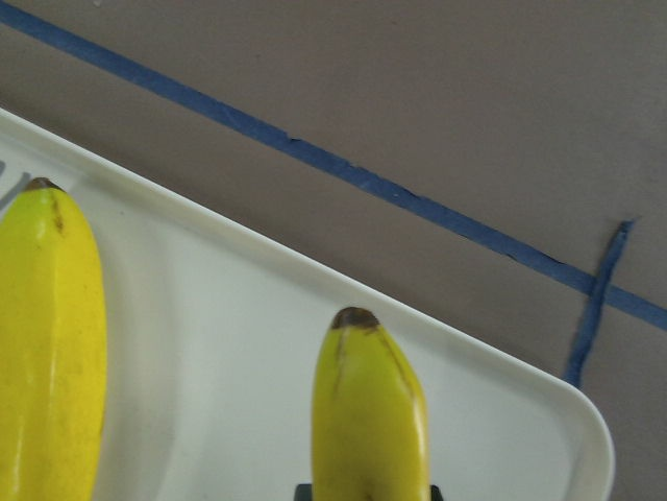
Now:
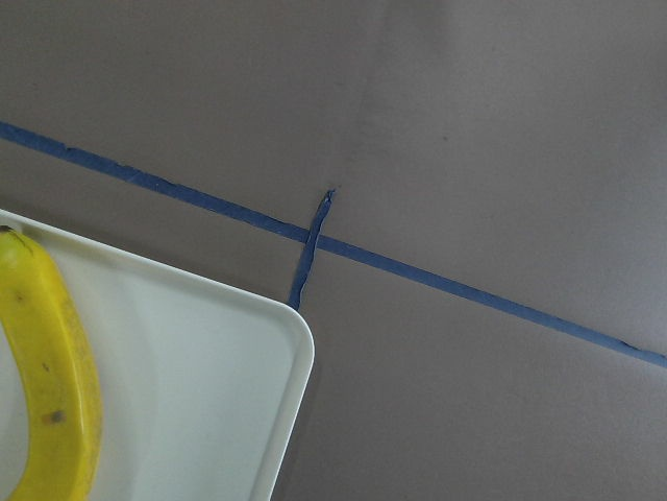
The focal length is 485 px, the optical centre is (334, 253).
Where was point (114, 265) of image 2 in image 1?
hidden
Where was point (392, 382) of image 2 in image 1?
out of view
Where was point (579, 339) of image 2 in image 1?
out of view
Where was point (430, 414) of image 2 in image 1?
out of view
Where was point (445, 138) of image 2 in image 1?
out of view
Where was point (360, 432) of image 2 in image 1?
out of view
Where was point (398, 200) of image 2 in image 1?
out of view
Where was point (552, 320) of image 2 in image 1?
out of view
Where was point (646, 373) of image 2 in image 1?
out of view
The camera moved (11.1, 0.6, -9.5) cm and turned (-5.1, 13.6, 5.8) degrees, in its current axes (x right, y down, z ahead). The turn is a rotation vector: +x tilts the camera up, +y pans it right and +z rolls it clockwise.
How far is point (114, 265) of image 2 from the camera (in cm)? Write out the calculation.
Same point in image 1: hidden, so can't triangulate
Depth by eye ≈ 30.3 cm
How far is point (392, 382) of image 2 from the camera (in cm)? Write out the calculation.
Same point in image 1: out of view, so can't triangulate
Depth by eye ≈ 35.4 cm
